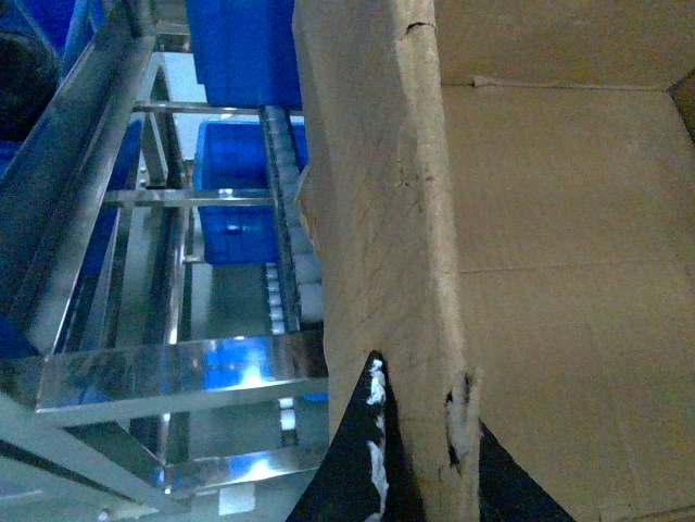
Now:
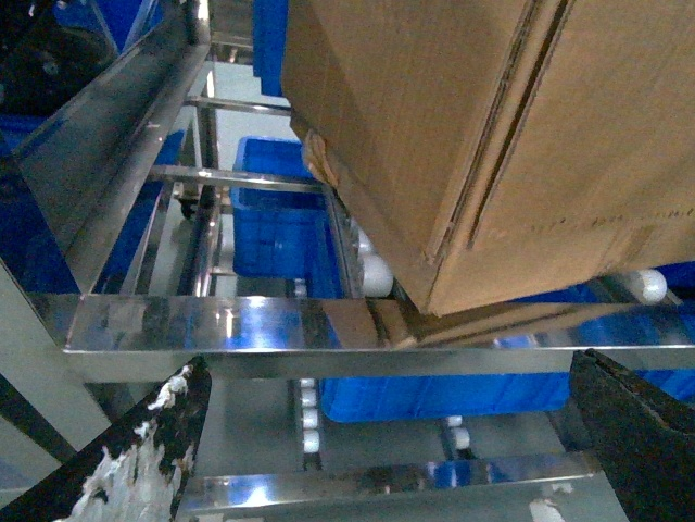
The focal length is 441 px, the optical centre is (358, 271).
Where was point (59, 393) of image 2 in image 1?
[38, 438]
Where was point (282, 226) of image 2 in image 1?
[247, 214]
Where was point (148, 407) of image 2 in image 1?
on the gripper
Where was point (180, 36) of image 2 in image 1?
[123, 31]
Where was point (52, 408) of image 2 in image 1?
[34, 449]
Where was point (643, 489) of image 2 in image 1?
on the gripper
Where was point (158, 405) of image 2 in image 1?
on the gripper
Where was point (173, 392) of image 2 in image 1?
on the gripper
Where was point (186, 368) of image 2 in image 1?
on the gripper
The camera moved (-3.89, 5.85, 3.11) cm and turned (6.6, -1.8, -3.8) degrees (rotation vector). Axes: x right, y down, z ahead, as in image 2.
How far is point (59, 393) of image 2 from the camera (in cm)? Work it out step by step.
In image 1: (38, 438)
Lens distortion: small
With the camera's turn undone = (38, 438) rotated by (-6.6, 1.8, 3.8) degrees = (32, 472)
Parallax in y = 472 − 393 = 79 px
Pixels from centre = 472 − 271 = 201 px
Depth = (focal length × move down − pixels from centre × move ahead) ÷ parallax = (441 × 5.85 − 201 × 3.11) ÷ 79 = (2579.85 − 625.11) ÷ 79 = 1954.74 ÷ 79 = 24.7 cm
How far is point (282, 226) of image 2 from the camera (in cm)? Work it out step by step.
In image 1: (247, 214)
Lens distortion: small
With the camera's turn undone = (247, 214) rotated by (-6.6, 1.8, 3.8) degrees = (265, 259)
Parallax in y = 259 − 226 = 33 px
Pixels from centre = 259 − 271 = -12 px
Depth = (focal length × move down − pixels from centre × move ahead) ÷ parallax = (441 × 5.85 − (-12) × 3.11) ÷ 33 = (2579.85 − (-37.32)) ÷ 33 = 2617.17 ÷ 33 = 79.3 cm
